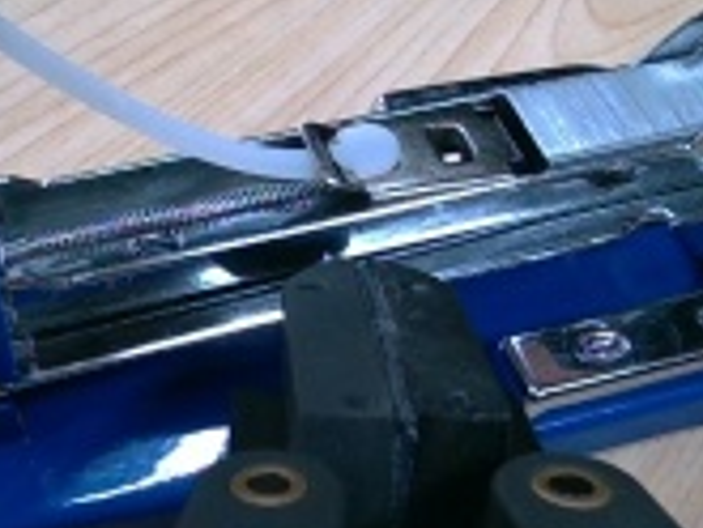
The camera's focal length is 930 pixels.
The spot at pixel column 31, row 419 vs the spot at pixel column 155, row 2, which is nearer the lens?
the spot at pixel column 31, row 419
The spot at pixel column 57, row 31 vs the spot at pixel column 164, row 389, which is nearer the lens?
the spot at pixel column 164, row 389
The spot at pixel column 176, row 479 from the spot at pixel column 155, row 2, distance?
10.2 centimetres
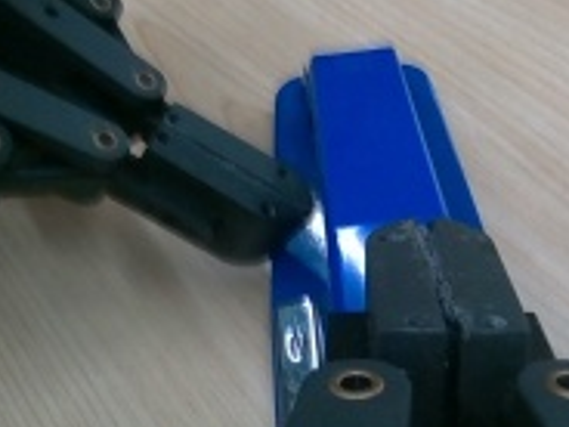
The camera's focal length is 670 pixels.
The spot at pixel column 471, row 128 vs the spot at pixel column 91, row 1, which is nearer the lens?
the spot at pixel column 91, row 1
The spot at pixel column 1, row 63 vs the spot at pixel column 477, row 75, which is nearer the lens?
the spot at pixel column 1, row 63
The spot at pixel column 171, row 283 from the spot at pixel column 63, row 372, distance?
3.4 centimetres
